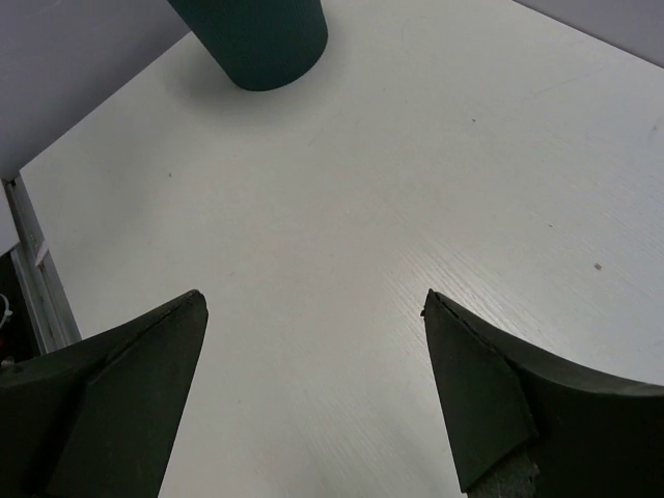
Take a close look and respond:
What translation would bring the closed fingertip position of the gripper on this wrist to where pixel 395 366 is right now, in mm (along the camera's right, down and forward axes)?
(66, 89, 234)

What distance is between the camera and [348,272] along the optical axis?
43.5cm

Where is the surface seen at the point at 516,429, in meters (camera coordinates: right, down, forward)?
(0.035, 0.033, 0.076)

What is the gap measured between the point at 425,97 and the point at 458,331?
44.9 cm

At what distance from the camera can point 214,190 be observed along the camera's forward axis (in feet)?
1.761

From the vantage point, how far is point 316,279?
44.2 cm

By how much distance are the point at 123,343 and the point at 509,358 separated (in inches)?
3.39

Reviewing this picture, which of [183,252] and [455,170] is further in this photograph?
[183,252]

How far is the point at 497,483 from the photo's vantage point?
3.38 inches

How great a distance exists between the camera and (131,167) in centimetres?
60.2

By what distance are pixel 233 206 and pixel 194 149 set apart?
13.1 cm

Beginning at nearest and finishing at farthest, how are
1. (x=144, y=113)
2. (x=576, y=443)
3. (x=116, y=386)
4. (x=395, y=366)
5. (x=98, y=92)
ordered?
(x=576, y=443), (x=116, y=386), (x=395, y=366), (x=144, y=113), (x=98, y=92)

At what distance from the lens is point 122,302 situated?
0.508m

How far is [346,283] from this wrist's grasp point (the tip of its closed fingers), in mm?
282

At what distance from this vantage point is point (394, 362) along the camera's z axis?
1.263 feet

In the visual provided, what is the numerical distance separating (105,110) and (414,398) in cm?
66.8

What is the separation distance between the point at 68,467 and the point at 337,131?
487mm

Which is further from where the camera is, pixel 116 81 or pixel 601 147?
pixel 116 81

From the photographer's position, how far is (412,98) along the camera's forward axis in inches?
19.71

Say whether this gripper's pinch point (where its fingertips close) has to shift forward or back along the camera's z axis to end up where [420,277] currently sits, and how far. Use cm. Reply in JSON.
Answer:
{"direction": "forward", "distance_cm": 26.1}

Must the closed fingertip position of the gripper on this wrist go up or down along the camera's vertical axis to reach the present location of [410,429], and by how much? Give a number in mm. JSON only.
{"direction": "down", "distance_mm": 138}

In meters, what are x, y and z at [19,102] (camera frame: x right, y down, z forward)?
(-0.508, -0.248, 0.652)

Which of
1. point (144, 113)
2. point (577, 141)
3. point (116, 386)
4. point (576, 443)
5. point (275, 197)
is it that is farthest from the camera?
point (144, 113)

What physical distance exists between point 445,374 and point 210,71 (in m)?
0.651

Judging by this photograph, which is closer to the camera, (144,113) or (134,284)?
(134,284)

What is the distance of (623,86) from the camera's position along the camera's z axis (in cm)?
42.6

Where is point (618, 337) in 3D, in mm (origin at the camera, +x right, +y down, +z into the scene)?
(242, 70, 340)
